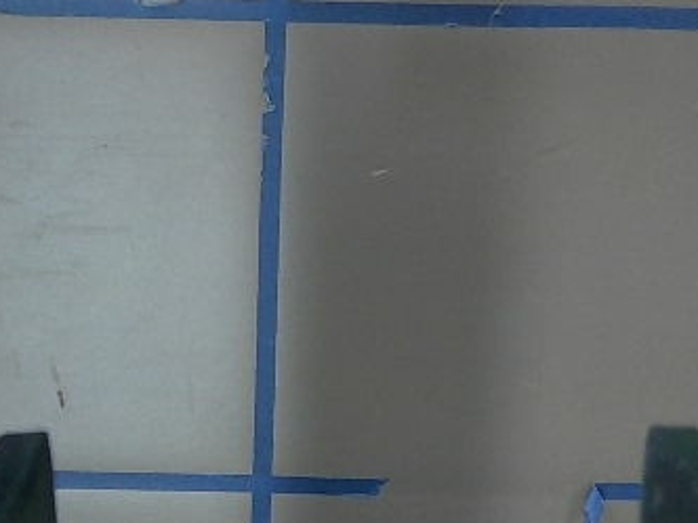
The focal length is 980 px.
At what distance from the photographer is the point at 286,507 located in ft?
1.668

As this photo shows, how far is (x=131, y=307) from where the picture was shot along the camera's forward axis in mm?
472

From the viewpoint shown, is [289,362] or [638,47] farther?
[289,362]

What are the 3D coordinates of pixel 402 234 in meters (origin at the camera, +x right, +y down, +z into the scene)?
(0.025, -0.013, 0.471)

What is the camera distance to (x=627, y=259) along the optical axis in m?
0.482

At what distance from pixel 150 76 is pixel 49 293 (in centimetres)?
11.6

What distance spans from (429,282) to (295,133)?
0.097 meters

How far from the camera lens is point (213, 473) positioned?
0.500 meters

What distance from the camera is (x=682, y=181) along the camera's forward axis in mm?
473

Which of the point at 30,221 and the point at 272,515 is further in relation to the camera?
the point at 272,515

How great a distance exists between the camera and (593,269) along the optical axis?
0.483m

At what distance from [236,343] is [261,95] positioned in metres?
0.122

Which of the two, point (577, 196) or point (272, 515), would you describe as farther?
point (272, 515)

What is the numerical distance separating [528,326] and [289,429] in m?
0.129

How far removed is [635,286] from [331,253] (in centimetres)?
14.8

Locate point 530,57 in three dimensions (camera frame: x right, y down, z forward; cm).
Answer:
(8.3, -9.3, 45.2)

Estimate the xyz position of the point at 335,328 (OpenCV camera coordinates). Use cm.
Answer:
(-0.7, 3.3, 48.3)

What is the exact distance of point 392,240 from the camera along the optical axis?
0.472m

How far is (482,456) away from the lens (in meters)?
0.507

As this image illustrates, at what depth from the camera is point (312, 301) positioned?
478 mm

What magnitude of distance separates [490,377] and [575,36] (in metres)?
0.168
